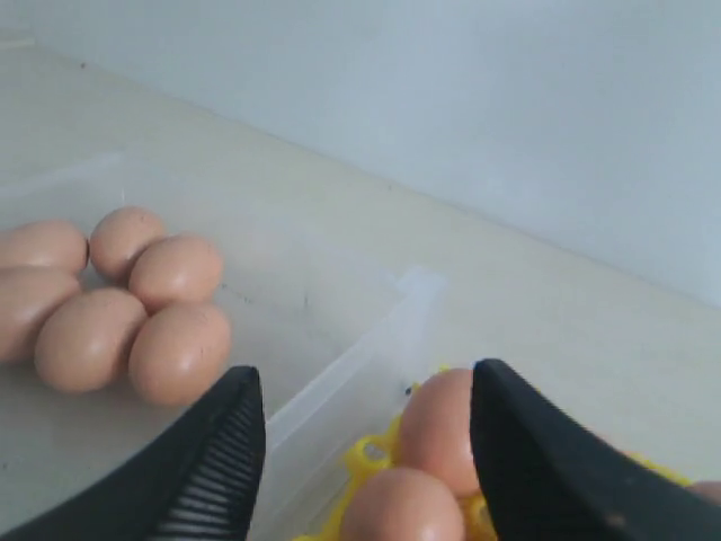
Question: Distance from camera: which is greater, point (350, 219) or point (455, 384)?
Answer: point (350, 219)

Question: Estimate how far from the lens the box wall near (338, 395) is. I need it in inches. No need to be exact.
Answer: approx. 9 inches

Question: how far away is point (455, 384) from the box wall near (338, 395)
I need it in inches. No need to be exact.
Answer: approx. 2 inches

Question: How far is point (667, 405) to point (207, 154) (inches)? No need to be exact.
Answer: approx. 17 inches

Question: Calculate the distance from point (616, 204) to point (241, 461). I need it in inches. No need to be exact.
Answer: approx. 16 inches

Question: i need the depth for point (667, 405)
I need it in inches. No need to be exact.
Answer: approx. 13 inches

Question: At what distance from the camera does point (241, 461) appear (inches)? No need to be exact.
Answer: approx. 4 inches

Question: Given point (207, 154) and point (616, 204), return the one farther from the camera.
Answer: point (207, 154)

